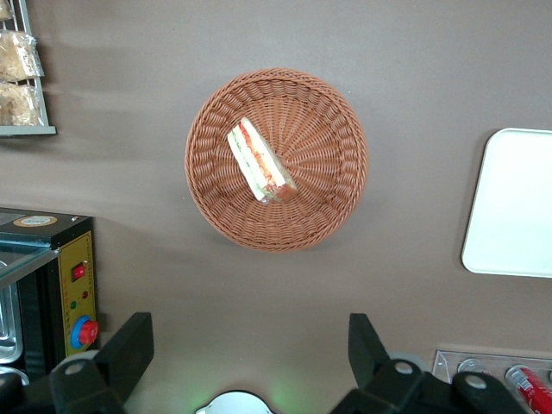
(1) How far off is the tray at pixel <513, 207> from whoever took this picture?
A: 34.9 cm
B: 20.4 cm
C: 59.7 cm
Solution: C
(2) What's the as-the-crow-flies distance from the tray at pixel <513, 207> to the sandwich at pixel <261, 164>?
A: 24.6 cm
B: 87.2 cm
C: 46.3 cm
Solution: C
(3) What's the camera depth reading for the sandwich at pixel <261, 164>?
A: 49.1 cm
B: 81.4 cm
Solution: A
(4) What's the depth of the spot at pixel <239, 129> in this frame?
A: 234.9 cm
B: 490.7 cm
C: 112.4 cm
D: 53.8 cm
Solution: D
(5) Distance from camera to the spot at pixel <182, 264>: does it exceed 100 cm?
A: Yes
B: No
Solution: B
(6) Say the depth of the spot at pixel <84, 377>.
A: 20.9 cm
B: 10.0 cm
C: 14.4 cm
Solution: B
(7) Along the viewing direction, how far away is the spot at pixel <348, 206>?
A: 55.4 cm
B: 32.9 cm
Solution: A
